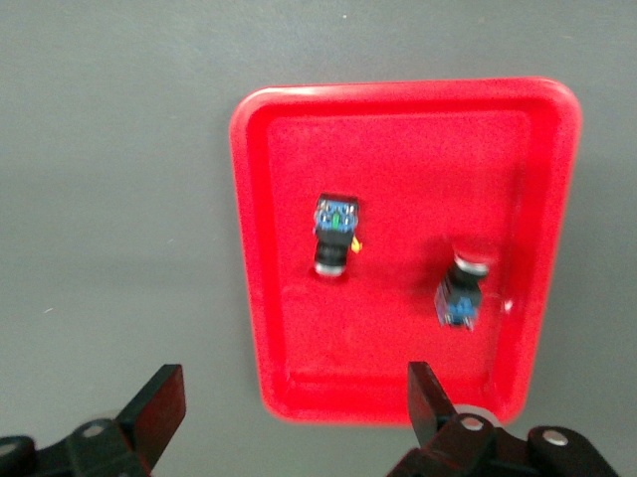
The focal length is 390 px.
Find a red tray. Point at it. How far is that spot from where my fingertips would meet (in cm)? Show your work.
Where the fingertips would meet: pixel (297, 388), depth ≈ 16.4 cm
Red tray: pixel (445, 161), depth ≈ 32.7 cm
Ahead = object depth - fingertip depth = 32.7 - 16.4 = 16.3 cm
Right of the fingertips ≈ 11.6 cm
Down from the fingertips ≈ -13.2 cm
Distance = √(ahead² + right² + down²) = √(16.3² + 11.6² + (-13.2)²) = 24.0 cm
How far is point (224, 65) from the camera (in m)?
0.312
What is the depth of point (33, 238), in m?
0.383
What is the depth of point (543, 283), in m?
0.331
